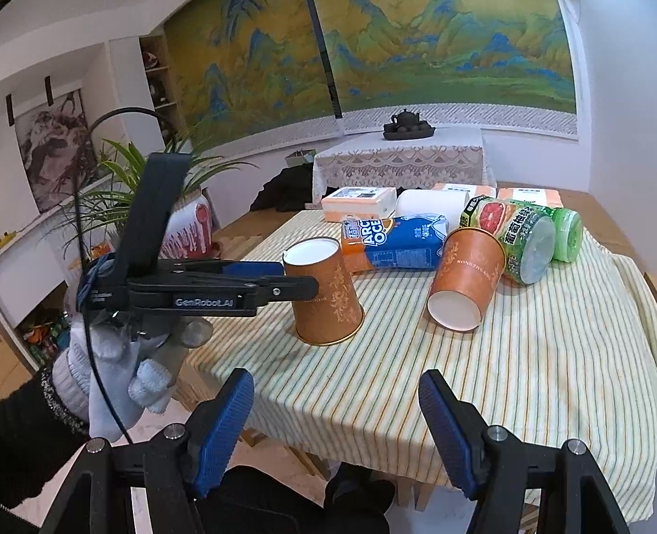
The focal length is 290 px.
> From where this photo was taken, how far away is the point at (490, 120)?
The point at (490, 120) sits about 135.3 cm away.
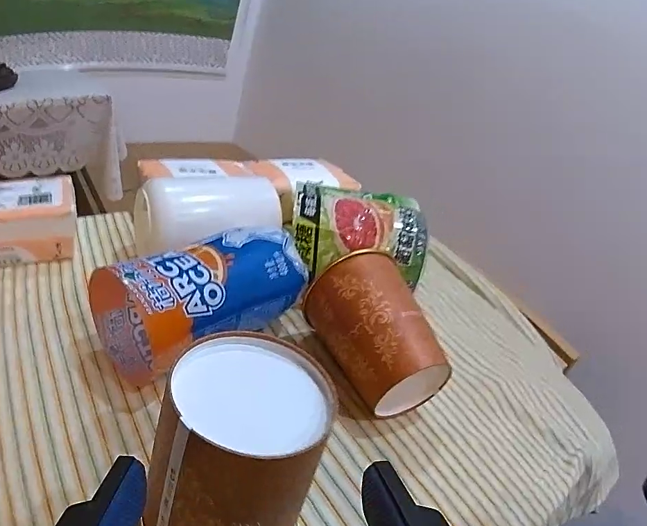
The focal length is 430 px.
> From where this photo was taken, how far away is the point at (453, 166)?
The point at (453, 166) sits about 105.5 cm away.
